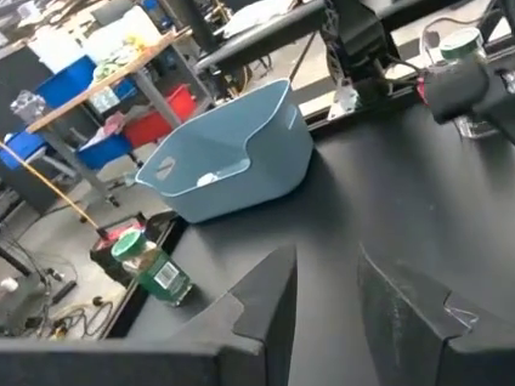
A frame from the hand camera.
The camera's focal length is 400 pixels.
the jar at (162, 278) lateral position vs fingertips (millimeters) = left 178
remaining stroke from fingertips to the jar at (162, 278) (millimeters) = 340
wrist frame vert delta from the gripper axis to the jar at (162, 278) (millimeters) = down 226
